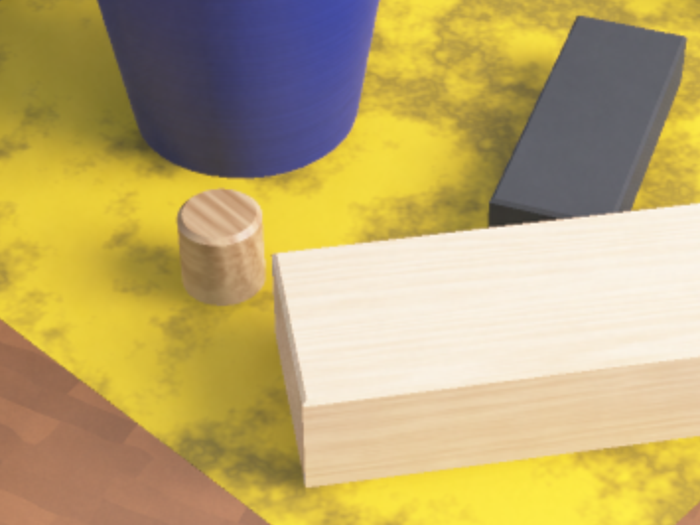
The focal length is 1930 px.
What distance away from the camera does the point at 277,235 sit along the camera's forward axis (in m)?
0.513

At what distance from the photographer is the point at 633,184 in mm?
511

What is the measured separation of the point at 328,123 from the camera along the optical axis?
52.8 cm

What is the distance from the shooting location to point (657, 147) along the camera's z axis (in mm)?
539

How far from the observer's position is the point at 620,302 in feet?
1.477

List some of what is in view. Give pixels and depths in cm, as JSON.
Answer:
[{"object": "block", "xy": [592, 125], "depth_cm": 51.9}, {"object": "cylinder", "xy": [221, 247], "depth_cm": 47.9}]

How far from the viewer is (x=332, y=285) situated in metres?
0.456

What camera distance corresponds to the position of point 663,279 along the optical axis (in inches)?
17.96
